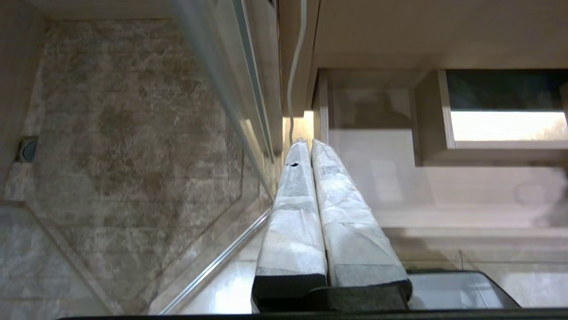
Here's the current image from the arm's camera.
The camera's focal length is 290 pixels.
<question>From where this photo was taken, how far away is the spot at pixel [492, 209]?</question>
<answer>about 66.2 cm</answer>
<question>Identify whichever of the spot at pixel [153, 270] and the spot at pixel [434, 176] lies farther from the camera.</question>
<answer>the spot at pixel [153, 270]</answer>
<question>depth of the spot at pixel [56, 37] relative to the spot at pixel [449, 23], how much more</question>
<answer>about 52.5 cm</answer>
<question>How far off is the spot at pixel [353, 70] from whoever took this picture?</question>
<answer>about 55.9 cm</answer>
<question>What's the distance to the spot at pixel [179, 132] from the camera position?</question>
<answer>about 88.0 cm</answer>
